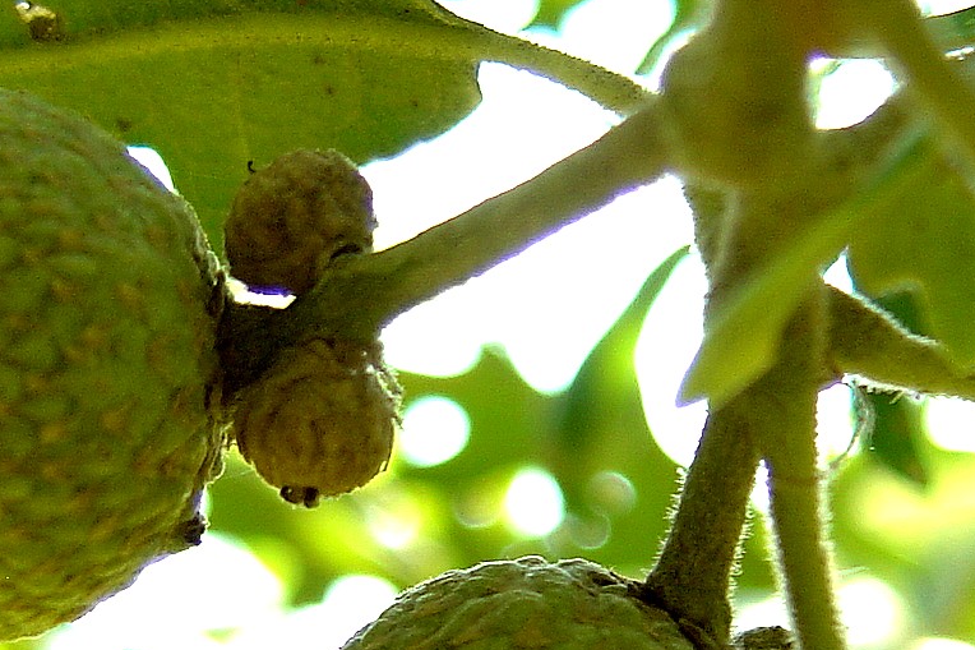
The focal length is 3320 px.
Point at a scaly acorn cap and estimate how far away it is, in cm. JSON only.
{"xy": [49, 365], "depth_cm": 11.5}
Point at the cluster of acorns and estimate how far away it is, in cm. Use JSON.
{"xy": [83, 450], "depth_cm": 11.6}
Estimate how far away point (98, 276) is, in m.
0.116
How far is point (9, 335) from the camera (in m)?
0.115
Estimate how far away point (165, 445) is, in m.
0.118
